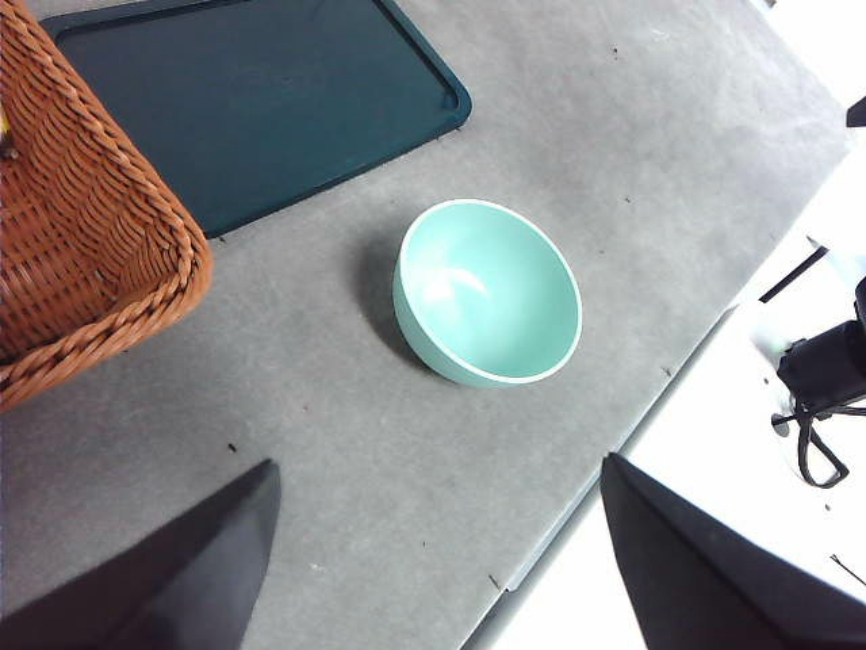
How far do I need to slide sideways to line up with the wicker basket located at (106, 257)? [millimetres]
168 mm left.
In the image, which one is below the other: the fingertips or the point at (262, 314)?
The fingertips.
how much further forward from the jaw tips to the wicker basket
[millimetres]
193 mm.
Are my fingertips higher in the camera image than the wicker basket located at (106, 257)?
No.
